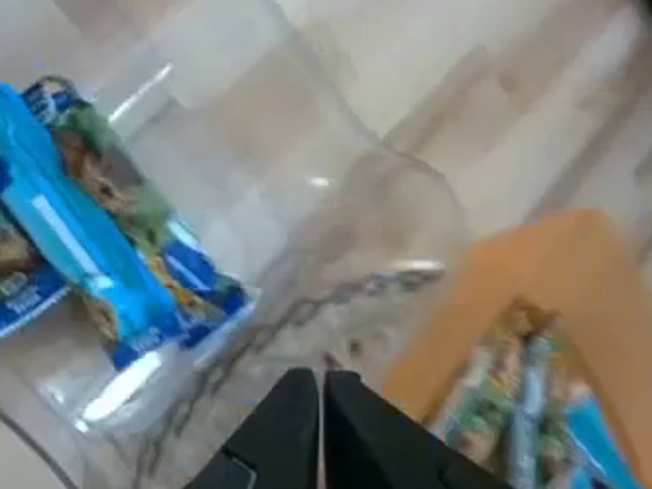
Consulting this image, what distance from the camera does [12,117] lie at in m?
0.241

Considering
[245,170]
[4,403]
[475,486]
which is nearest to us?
[475,486]

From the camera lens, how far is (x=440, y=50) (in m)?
0.388

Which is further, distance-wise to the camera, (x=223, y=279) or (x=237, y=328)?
(x=237, y=328)

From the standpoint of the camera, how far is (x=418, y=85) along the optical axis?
37.8 cm

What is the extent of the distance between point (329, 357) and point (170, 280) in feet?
0.328

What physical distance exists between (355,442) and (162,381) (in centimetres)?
22.8

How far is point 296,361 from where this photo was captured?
12.60 inches

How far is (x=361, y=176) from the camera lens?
355 millimetres

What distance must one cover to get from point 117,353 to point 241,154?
0.400 feet

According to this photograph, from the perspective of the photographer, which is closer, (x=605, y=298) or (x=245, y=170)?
(x=245, y=170)

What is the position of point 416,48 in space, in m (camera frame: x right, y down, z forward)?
(0.050, -0.111, 0.379)

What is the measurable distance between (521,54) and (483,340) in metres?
0.183

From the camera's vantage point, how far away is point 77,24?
0.932ft

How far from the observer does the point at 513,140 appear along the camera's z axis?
412 millimetres

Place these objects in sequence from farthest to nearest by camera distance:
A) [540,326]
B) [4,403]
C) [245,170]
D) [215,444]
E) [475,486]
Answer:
[540,326] → [245,170] → [215,444] → [4,403] → [475,486]

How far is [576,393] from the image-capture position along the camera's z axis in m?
0.386

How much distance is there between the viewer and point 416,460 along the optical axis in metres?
0.072

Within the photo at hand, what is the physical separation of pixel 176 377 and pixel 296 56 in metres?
0.176

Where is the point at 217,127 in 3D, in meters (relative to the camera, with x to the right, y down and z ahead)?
(-0.054, -0.057, 0.315)

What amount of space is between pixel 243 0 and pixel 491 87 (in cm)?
16.4

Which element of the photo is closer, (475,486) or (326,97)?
(475,486)

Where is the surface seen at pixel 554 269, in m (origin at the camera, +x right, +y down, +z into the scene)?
(0.136, 0.016, 0.397)
